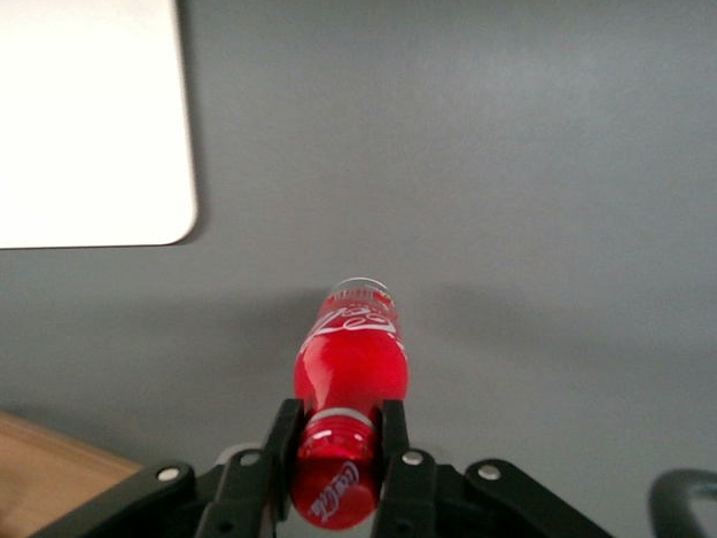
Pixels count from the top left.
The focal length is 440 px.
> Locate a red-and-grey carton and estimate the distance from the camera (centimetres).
This photo doesn't show any red-and-grey carton.
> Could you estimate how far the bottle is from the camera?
About 16.3 centimetres from the camera.
